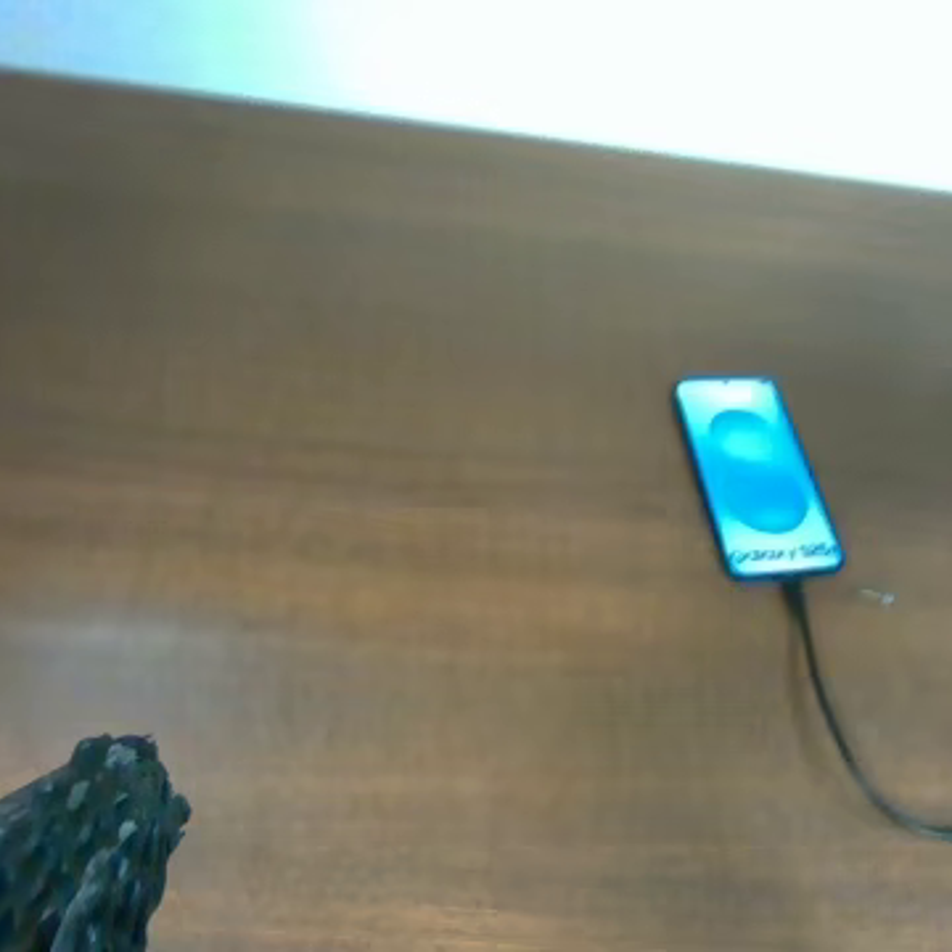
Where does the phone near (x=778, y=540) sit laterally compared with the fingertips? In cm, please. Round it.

Right: 12 centimeters.

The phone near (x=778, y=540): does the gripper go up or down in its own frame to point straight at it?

Down.

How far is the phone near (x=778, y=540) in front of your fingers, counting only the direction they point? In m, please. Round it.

About 0.38 meters.

